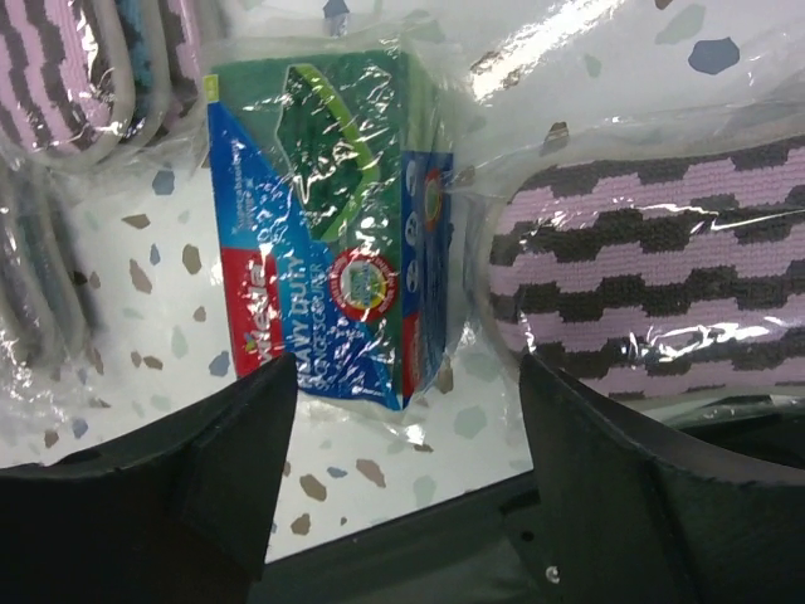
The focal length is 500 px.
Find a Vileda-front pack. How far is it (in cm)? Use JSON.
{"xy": [331, 156], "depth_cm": 15.5}
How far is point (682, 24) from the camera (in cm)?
17.3
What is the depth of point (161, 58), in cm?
19.6
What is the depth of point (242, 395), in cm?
10.9
